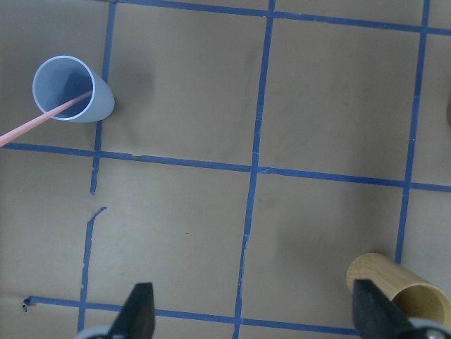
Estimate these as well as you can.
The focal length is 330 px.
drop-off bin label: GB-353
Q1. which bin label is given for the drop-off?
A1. the drop-off bin label is GB-353.

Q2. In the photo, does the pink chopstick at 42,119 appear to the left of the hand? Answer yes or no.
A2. Yes.

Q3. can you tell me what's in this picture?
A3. a robot or hand-held gripper's view looking down at a grayish surface marked with a grid of blue lines, with a light blue cup holding a pink stick on one side and a tan cylinder on the other.

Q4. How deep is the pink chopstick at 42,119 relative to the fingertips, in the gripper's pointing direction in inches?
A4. 9.0 inches.

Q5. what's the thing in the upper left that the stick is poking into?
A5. a light blue cup

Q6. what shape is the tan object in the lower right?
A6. it's a cylinder with an open round end.

